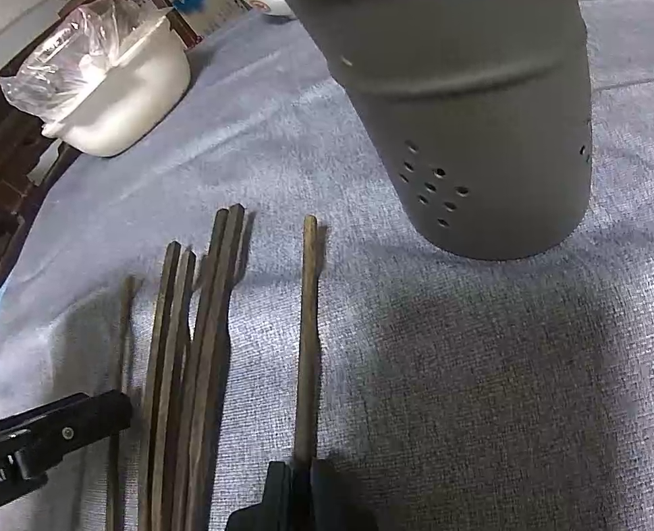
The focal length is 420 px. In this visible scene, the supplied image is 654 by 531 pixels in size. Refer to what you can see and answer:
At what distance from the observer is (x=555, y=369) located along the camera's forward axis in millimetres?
105

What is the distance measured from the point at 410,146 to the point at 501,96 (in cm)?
3.0

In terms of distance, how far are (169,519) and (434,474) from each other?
0.103m

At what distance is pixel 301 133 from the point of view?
0.235 m

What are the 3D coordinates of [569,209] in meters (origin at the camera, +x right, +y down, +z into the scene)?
(0.077, -0.022, 0.117)

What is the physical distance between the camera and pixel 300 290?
163mm

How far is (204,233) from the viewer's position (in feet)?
0.729

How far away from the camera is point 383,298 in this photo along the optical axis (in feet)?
0.474

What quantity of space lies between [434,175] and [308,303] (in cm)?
7.0

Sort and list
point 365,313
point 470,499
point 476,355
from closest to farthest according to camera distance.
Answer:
point 470,499
point 476,355
point 365,313

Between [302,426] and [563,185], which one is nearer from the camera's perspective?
[563,185]

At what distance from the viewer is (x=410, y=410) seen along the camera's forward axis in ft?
0.386

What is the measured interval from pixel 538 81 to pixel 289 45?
1.055 ft

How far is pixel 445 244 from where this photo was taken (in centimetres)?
14.0

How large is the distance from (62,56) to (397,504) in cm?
43.4

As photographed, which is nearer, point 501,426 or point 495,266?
point 501,426

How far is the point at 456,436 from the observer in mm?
107

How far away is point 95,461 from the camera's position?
16.7cm

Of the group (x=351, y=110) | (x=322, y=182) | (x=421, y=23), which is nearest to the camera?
(x=421, y=23)

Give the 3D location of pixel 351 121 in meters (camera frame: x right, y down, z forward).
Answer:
(0.014, -0.080, 0.220)

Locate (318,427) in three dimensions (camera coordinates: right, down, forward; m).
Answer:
(-0.002, 0.052, 0.127)

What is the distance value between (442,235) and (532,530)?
95 millimetres

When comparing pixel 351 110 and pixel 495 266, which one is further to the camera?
pixel 351 110
